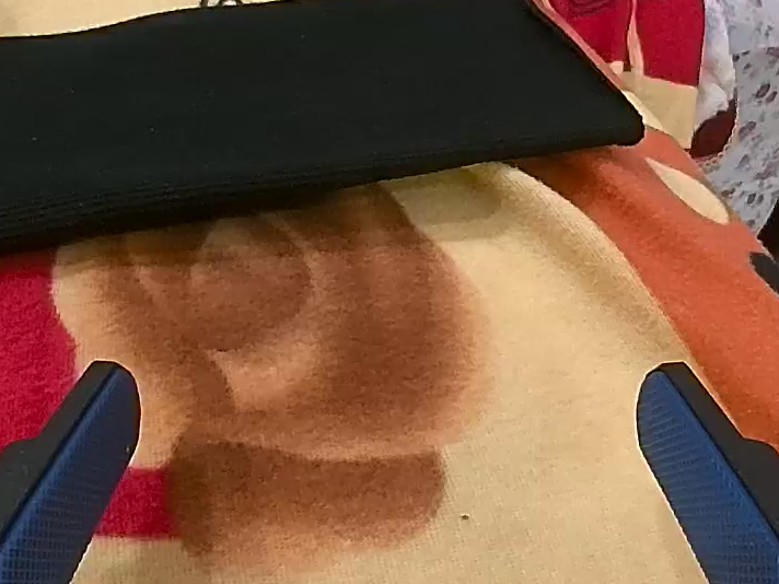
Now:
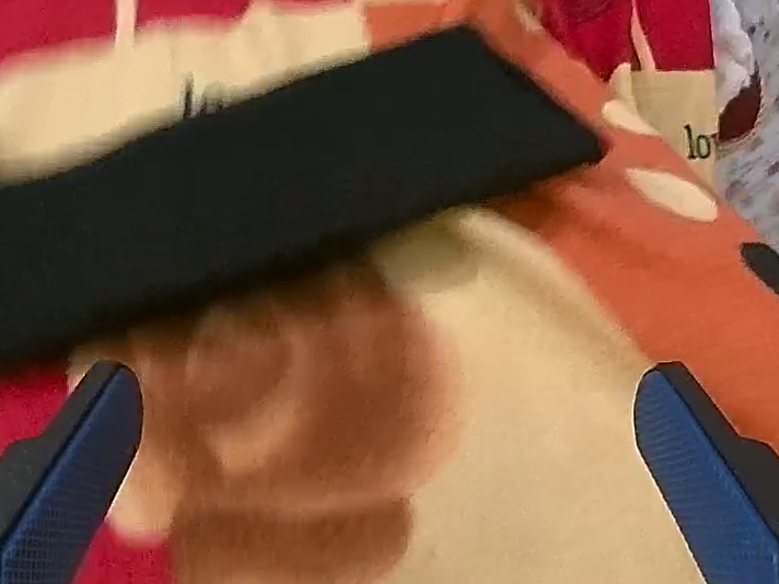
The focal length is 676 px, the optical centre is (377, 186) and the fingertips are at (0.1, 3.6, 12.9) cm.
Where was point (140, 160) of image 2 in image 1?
[152, 51]
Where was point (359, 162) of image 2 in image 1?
[393, 95]
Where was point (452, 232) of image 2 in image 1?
[484, 183]
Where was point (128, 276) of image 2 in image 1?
[134, 172]
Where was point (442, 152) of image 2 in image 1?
[478, 102]
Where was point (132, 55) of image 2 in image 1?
out of view
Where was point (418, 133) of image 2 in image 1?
[456, 79]
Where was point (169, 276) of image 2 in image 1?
[173, 181]
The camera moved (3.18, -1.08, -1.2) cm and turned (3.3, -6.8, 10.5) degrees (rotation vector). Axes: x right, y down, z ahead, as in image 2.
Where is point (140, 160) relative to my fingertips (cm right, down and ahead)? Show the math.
Match in image 1: (152, 51)
Lens distortion: small
With the camera's turn undone = (152, 51) rotated by (-3.3, 6.8, -10.5) degrees = (223, 129)
Disparity in x = 223 - 140 = 83 px
Pixels from centre = 223 - 377 = -154 px
Depth = (focal length * move right - pixels from centre * move ahead) / disparity = (676 * 3.18 - (-154) * (-1.2)) / 83 = (2149.68 - 184.8) / 83 = 1964.88 / 83 = 23.7 cm
Right of the camera ~ -8.6 cm
Down from the camera ~ -0.9 cm
From the fingertips = (right, down, depth) - fingertips = (-8.6, -0.9, 23.7) - (0.1, 3.6, 12.9) = (-8.7, -4.5, 10.8) cm
Is that point where the fingertips would close? no
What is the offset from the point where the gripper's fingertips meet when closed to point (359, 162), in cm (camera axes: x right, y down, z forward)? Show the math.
Match in image 1: (393, 95)
Lens distortion: small
With the camera's turn undone = (393, 95) rotated by (-3.3, 6.8, -10.5) degrees = (460, 125)
Disparity in x = 460 - 359 = 101 px
Pixels from centre = 460 - 377 = 83 px
Depth = (focal length * move right - pixels from centre * move ahead) / disparity = (676 * 3.18 - 83 * (-1.2)) / 101 = (2149.68 - (-99.6)) / 101 = 2249.28 / 101 = 22.3 cm
Right of the camera = (x - centre x) * depth / focal length = (359 - 377) * 22.3 / 676 = -0.6 cm
Down from the camera = (y - centre y) * depth / focal length = (162 - 186) * 22.3 / 676 = -0.8 cm
From the fingertips = (right, down, depth) - fingertips = (-0.6, -0.8, 22.3) - (0.1, 3.6, 12.9) = (-0.7, -4.4, 9.4) cm
Is that point where the fingertips would close? no
